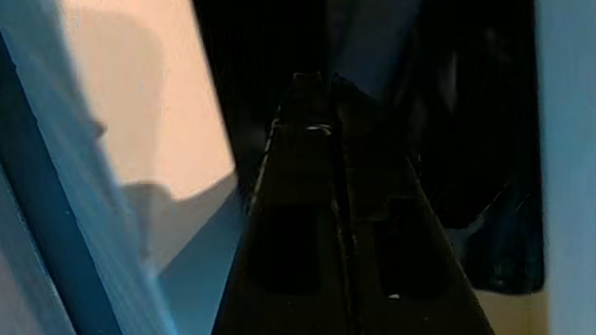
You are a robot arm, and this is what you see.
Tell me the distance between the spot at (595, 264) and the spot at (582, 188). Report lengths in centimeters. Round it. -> 2 cm
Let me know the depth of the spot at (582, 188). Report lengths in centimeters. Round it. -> 16 cm
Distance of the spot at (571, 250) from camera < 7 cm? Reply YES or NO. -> NO
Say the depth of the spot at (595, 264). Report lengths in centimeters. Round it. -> 16 cm
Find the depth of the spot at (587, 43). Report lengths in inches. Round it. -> 5 in
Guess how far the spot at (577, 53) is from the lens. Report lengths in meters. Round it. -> 0.14 m
